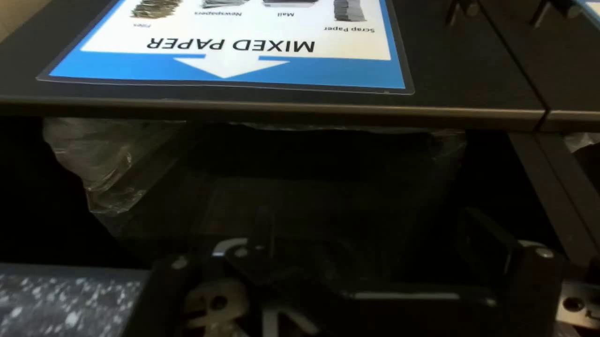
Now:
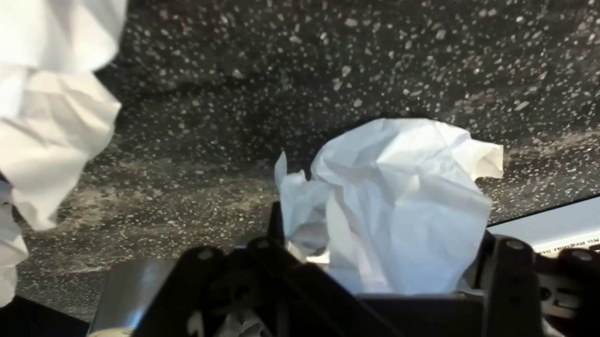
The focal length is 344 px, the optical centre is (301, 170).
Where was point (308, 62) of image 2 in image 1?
out of view
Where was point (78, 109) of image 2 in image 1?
out of view
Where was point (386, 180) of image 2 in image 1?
out of view
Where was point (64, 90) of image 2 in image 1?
out of view
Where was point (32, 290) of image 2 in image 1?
out of view
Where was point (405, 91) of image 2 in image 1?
out of view
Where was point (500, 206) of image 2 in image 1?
out of view
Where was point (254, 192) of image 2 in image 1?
out of view
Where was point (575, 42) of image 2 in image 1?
out of view
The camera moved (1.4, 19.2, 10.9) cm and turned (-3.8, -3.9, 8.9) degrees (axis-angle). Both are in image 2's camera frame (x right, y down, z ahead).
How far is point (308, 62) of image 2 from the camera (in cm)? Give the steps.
Match in image 1: out of view, so can't triangulate
Depth: about 12.3 cm
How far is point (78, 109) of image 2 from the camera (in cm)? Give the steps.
Match in image 1: out of view, so can't triangulate
Depth: about 10.2 cm
